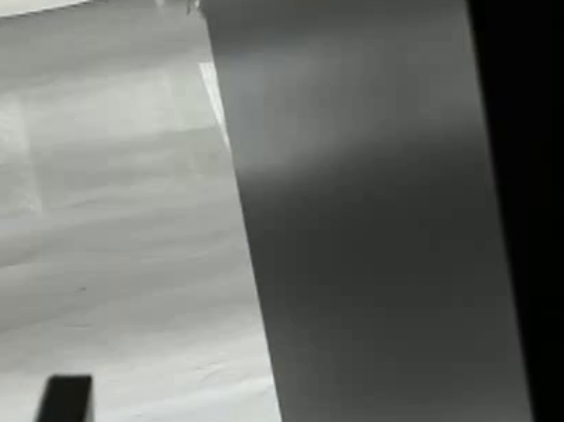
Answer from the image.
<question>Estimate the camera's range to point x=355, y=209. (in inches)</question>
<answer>About 11.2 inches from the camera.</answer>
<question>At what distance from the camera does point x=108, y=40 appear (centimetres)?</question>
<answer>Close to 79.8 centimetres.</answer>
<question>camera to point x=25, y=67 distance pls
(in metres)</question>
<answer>Roughly 0.780 metres from the viewpoint.</answer>
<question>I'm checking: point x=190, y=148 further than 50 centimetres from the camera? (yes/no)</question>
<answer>yes</answer>
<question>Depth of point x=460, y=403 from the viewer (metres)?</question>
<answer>Estimated at 0.241 metres.</answer>
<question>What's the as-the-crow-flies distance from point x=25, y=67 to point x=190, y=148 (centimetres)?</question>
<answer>approx 14.2 centimetres</answer>
